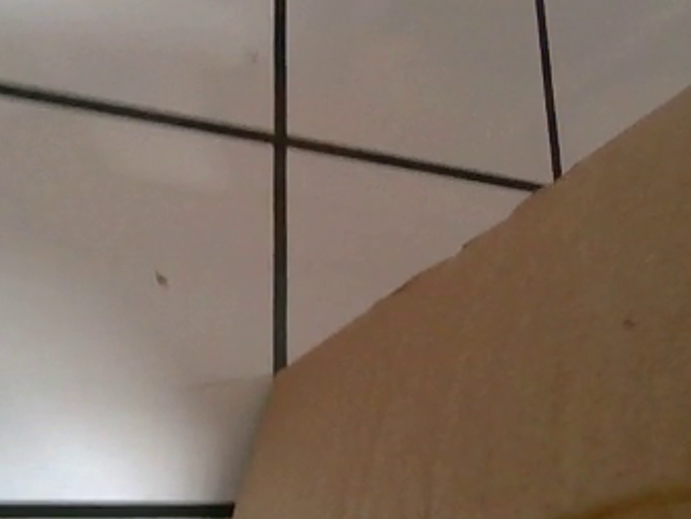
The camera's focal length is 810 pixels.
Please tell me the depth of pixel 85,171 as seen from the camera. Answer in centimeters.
19.9
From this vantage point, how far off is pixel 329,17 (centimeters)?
24.8
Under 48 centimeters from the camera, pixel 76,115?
yes
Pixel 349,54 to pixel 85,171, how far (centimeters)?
9.1
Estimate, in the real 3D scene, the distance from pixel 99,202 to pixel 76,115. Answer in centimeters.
2.3
